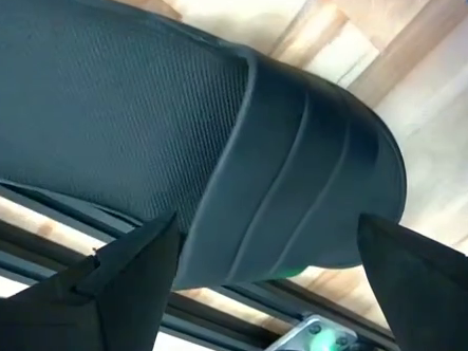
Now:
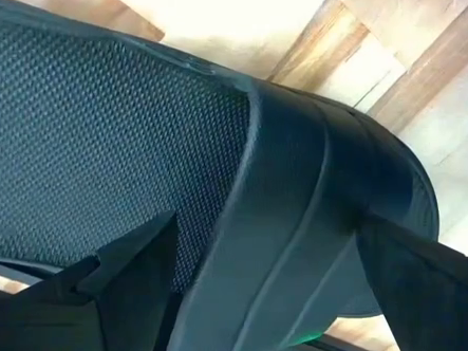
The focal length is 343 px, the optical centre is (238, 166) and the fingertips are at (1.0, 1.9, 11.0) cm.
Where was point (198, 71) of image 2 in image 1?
[208, 44]
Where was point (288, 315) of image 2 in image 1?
[277, 245]
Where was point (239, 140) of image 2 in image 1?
[237, 98]
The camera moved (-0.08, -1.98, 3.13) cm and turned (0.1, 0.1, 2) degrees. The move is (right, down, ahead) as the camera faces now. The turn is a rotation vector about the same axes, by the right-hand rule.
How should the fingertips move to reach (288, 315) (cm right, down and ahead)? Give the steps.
Same point in image 1: (277, 245)
Lens distortion: small
Corrected for the turn = (277, 245) rotated by (-0.1, -0.1, -2) degrees = (279, 244)
Shift in y = 244 − 315 = -71 px
Pixels from centre = 244 − 166 = 78 px
Depth = (focal length × move down − pixels from centre × move ahead) / shift = (343 × (-1.98) − 78 × 3.13) / (-71) = (-679.14 − 244.14) / (-71) = -923.28 / (-71) = 13.0 cm
Right of the camera = (x − centre x) × depth / focal length = (288 − 238) × 13.0 / 343 = 1.9 cm
Down from the camera = (y − centre y) × depth / focal length = (315 − 166) × 13.0 / 343 = 5.6 cm
Offset = (right, down, depth) − fingertips = (1.9, 5.6, 13.0) − (1.0, 1.9, 11.0) = (0.9, 3.7, 2.0) cm
Between the fingers? no
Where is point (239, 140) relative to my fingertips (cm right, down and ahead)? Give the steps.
Same point in image 1: (237, 98)
Lens distortion: small
Corrected for the turn = (237, 98) rotated by (-0.1, -0.1, -2) degrees = (234, 99)
Shift in y = 99 − 140 = -41 px
Pixels from centre = 99 − 166 = -67 px
Depth = (focal length × move down − pixels from centre × move ahead) / shift = (343 × (-1.98) − (-67) × 3.13) / (-41) = (-679.14 − (-209.71)) / (-41) = -469.43 / (-41) = 11.4 cm
Right of the camera = (x − centre x) × depth / focal length = (239 − 238) × 11.4 / 343 = 0.0 cm
Down from the camera = (y − centre y) × depth / focal length = (140 − 166) × 11.4 / 343 = -0.9 cm
Offset = (right, down, depth) − fingertips = (0.0, -0.9, 11.4) − (1.0, 1.9, 11.0) = (-1.0, -2.8, 0.4) cm
Between the fingers? no
